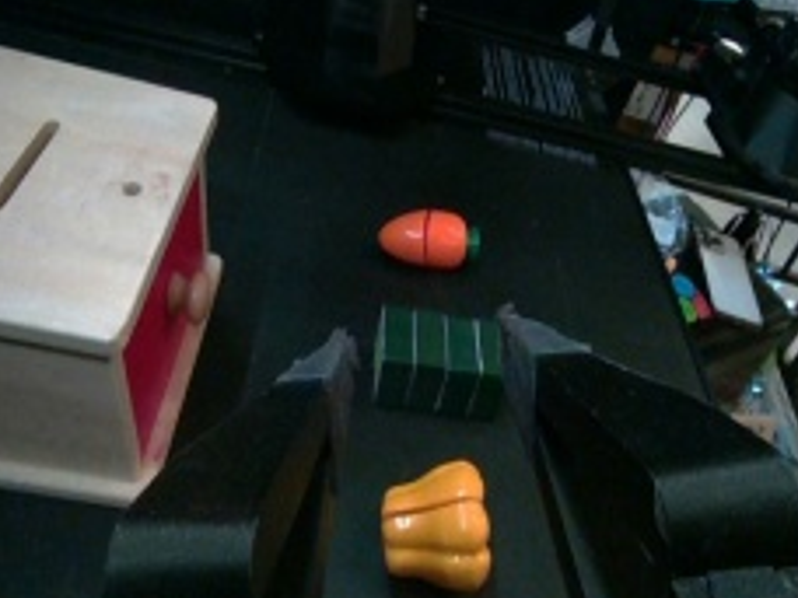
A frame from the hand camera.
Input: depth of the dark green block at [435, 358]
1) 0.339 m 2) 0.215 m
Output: 1
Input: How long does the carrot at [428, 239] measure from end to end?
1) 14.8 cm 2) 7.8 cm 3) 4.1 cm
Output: 2
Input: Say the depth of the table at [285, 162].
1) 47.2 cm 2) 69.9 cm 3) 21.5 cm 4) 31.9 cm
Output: 1
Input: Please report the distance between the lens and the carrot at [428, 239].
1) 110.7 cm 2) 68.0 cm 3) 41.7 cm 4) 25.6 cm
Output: 3
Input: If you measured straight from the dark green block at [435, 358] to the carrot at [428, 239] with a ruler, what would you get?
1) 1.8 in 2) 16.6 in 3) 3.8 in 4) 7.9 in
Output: 3
